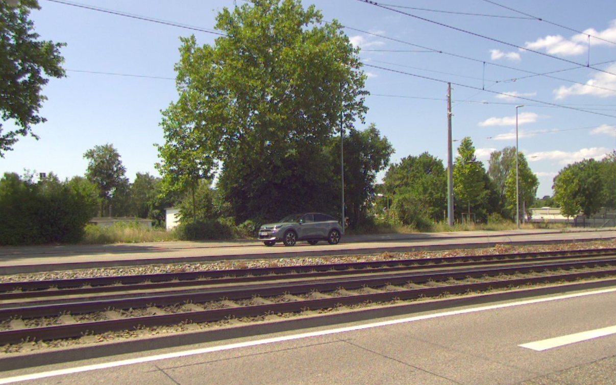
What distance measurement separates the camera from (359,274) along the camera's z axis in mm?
11547

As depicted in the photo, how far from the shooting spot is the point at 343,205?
35.9 metres

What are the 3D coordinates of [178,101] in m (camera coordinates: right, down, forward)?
(-7.40, -4.98, 28.15)

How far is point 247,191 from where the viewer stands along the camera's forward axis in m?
30.0

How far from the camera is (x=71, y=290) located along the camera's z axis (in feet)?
27.5

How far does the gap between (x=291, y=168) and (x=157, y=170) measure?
328 inches

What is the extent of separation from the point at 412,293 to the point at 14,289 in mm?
7584

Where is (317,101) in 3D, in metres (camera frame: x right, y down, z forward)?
(0.58, -5.83, 34.12)

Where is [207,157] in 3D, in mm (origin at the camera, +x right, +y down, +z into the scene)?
(-6732, -2273, 33150)

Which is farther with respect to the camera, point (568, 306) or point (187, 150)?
point (187, 150)

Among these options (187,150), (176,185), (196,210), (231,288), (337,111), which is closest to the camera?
(231,288)

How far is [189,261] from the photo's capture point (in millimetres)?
12931

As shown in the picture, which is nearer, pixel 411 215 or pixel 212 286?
pixel 212 286

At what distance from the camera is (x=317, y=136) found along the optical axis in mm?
30344

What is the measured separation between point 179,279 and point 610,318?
7.12m

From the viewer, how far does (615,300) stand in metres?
8.62

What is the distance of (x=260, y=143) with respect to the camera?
107ft

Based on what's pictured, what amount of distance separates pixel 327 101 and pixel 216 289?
2328 cm

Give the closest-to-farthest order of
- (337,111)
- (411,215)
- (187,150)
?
(187,150)
(337,111)
(411,215)

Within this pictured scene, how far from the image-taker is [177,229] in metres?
27.1

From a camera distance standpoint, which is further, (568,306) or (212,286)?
(212,286)

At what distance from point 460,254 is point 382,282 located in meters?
7.61

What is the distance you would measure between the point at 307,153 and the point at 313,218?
8823 mm
